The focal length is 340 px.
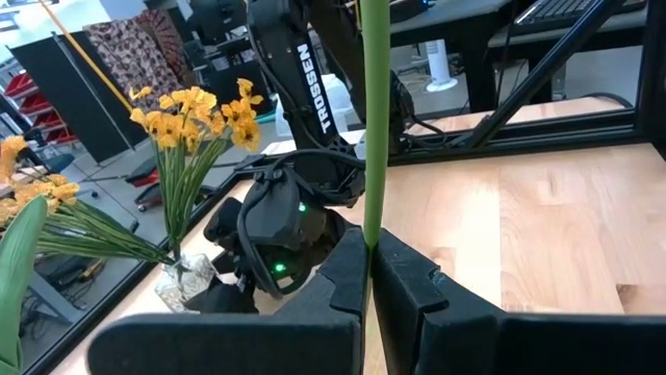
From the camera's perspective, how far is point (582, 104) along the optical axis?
0.579 metres

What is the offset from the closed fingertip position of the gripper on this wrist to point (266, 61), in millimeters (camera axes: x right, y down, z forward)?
(-77, -144, 217)

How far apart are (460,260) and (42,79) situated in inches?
216.44

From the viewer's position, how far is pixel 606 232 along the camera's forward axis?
1.156ft

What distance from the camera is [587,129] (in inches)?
19.39

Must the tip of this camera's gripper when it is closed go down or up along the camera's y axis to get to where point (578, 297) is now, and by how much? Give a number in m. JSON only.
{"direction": "down", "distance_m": 0.078}

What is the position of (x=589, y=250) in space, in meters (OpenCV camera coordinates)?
(0.260, 0.061, 0.342)

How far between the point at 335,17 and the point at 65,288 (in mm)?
2780

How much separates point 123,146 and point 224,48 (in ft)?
7.220

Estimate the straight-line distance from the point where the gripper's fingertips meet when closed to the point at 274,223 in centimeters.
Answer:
18.7

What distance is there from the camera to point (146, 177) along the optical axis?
2.935 m

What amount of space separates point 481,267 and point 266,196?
24.3 cm

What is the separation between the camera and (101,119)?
460.0cm

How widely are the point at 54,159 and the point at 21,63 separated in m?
1.657

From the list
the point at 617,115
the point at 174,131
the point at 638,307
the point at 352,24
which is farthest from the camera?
the point at 617,115

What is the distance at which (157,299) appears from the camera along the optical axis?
0.498 metres

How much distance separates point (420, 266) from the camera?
0.255 feet

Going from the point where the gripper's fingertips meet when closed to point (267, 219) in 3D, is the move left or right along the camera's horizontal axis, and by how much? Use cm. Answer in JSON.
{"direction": "left", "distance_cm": 6.8}

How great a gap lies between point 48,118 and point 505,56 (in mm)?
5705

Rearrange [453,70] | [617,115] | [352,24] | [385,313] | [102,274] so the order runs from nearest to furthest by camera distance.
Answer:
[385,313] < [352,24] < [617,115] < [102,274] < [453,70]

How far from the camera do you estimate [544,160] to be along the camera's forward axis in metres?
0.490

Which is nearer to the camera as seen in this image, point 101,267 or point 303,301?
point 303,301

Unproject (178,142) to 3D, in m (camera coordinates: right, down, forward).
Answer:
(-0.171, -0.053, 0.364)

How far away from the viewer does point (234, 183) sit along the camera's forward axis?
0.764 metres

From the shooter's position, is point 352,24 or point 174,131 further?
point 352,24

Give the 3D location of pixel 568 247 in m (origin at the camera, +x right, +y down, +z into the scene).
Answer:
(0.246, 0.060, 0.352)

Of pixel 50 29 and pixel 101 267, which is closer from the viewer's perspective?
pixel 101 267
